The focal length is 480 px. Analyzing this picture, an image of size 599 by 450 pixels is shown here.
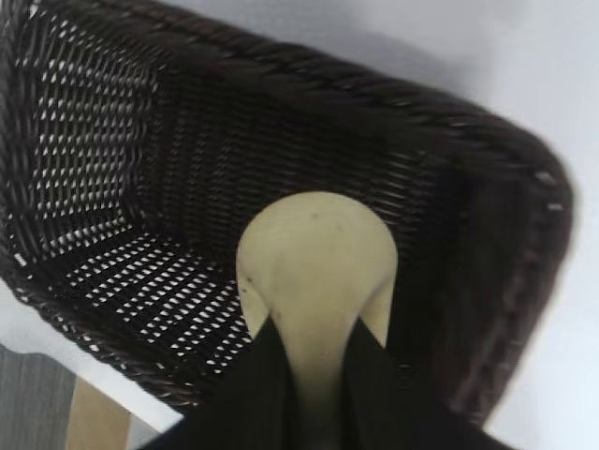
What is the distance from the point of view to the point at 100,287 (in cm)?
29.8

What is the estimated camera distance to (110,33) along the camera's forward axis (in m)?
0.274

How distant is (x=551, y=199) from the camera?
0.158m

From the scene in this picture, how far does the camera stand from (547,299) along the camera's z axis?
165mm

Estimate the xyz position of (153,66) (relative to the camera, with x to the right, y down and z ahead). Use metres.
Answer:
(-0.103, -0.102, 0.332)

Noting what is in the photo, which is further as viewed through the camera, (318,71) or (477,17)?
(477,17)

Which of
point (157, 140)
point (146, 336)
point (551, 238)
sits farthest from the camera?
point (157, 140)

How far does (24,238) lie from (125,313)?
80 mm

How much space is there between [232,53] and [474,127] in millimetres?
103

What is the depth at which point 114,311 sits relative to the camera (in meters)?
0.283

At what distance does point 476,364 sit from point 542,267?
0.145 feet

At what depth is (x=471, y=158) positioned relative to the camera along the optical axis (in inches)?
6.69

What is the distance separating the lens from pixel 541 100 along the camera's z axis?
0.258 meters

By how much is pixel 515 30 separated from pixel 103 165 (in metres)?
0.271

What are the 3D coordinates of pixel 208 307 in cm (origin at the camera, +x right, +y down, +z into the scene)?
(-5.9, 5.8, 30.2)

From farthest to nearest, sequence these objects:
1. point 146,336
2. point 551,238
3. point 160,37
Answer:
point 146,336, point 160,37, point 551,238

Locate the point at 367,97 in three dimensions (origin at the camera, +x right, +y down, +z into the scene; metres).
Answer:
(0.024, -0.044, 0.181)

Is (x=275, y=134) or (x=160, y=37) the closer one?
(x=160, y=37)

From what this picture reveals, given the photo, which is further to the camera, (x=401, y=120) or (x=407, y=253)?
(x=407, y=253)

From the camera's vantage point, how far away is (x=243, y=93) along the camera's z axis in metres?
0.312

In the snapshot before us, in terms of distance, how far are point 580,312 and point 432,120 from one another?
16.3 cm

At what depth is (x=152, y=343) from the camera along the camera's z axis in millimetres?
269

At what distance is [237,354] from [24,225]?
153 millimetres
